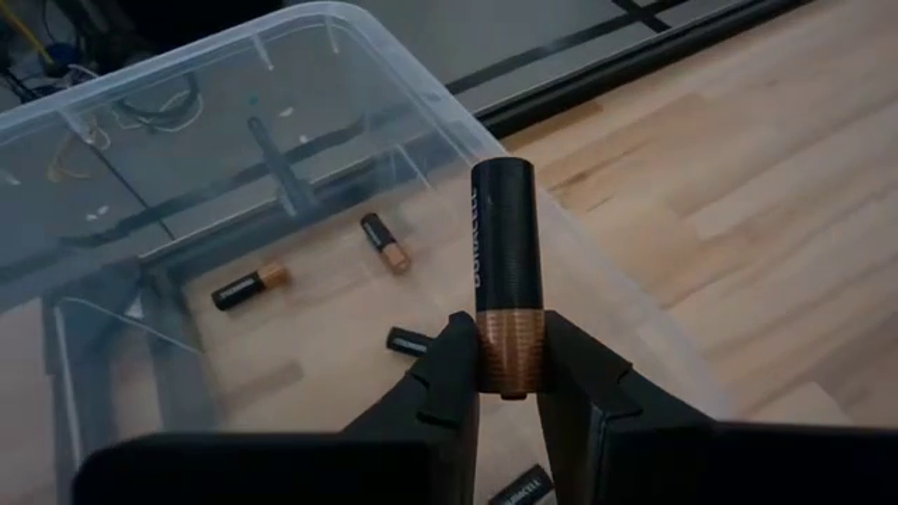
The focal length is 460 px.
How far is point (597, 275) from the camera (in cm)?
12.6
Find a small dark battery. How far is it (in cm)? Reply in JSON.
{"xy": [407, 342], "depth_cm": 27.0}
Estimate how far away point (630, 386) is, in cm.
6.8
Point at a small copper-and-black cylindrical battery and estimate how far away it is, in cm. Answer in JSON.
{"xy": [503, 184], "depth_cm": 9.8}
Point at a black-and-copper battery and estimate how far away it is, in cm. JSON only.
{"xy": [382, 239], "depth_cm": 30.7}
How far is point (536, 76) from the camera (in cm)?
171.3
